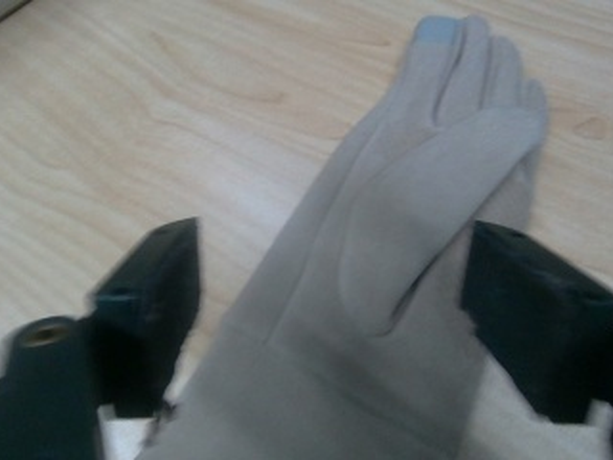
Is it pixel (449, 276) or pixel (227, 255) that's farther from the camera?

Pixel (227, 255).

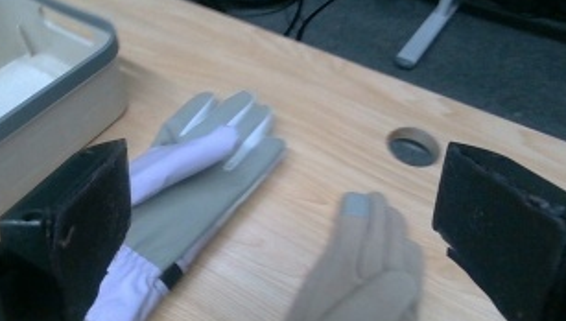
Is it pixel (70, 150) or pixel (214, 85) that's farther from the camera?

Pixel (214, 85).

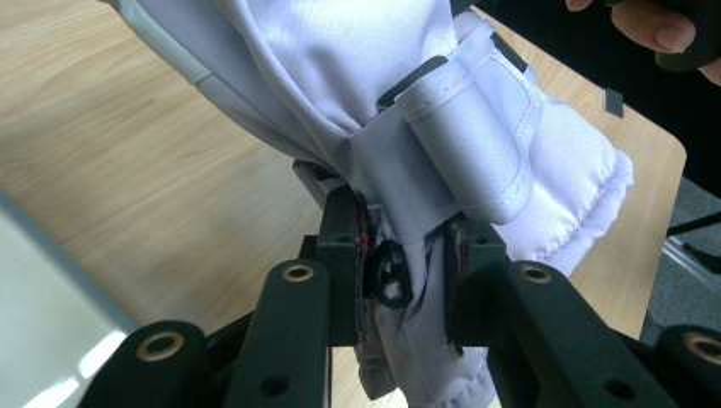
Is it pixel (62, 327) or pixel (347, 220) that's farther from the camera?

Pixel (62, 327).

